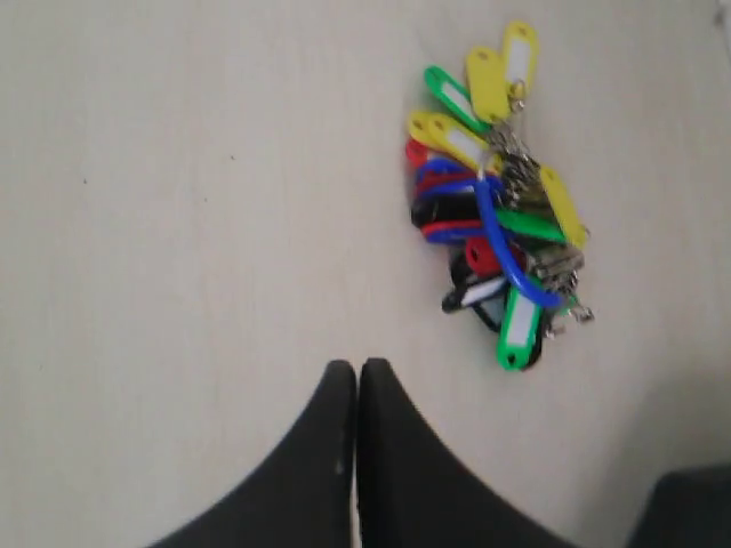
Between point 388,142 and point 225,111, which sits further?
point 388,142

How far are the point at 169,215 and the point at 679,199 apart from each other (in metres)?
0.32

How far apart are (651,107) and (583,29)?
0.07 m

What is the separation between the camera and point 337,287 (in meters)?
0.28

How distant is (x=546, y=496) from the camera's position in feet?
1.00

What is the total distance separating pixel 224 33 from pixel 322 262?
12.0 cm

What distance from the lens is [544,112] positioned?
0.34 m

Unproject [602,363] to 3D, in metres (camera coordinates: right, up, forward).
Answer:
(0.139, -0.066, 0.332)

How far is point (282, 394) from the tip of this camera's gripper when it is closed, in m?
0.15

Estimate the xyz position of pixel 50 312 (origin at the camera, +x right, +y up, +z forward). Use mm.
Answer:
(-127, -25, 230)

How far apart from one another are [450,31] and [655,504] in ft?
0.97

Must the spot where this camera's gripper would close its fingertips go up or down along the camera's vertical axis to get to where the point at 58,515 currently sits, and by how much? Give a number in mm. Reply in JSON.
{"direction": "down", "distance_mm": 71}

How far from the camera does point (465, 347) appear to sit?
30.0 cm

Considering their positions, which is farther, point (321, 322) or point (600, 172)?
point (600, 172)

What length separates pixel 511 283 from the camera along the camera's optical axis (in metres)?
0.27

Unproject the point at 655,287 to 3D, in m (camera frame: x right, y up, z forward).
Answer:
(0.182, -0.023, 0.355)

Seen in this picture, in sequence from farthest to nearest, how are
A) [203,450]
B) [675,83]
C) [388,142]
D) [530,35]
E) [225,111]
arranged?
1. [675,83]
2. [530,35]
3. [388,142]
4. [225,111]
5. [203,450]

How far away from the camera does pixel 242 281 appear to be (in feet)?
0.85

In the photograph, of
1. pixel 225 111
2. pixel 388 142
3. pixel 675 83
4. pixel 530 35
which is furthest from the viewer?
pixel 675 83

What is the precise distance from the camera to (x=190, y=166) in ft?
0.85

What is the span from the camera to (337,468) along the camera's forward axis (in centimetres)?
7.6

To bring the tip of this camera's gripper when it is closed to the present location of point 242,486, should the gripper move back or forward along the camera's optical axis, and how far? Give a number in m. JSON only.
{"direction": "back", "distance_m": 0.049}

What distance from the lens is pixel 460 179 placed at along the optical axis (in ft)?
0.93

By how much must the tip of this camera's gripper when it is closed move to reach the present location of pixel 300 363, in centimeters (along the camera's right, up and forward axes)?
(-2.9, -2.1, 14.5)

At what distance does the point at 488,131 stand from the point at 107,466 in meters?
0.24

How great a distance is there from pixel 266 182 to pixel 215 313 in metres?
0.07
